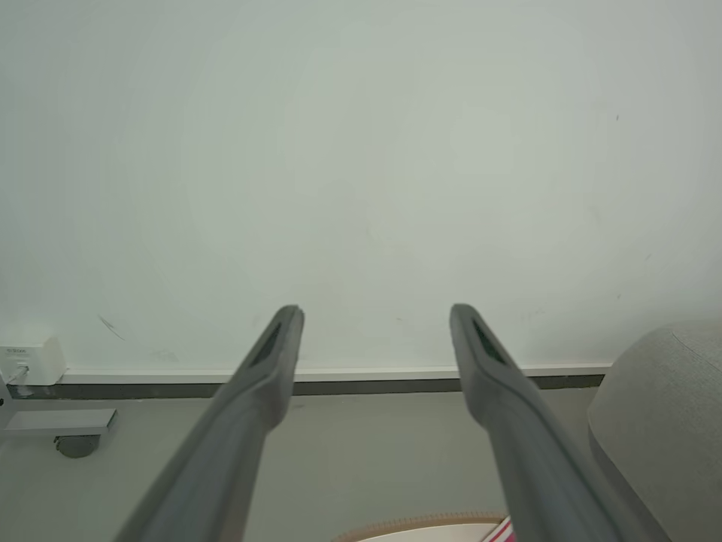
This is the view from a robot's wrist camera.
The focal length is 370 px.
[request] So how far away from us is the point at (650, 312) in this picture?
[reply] Approximately 79.9 centimeters.
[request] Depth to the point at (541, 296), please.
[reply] Approximately 74.9 centimeters.
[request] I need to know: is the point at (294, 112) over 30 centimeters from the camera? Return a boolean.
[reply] True
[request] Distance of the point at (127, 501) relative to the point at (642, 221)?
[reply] Approximately 103.2 centimeters.
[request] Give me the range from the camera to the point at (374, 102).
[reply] Approximately 56.5 centimeters.
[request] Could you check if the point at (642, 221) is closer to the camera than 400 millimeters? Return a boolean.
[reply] False
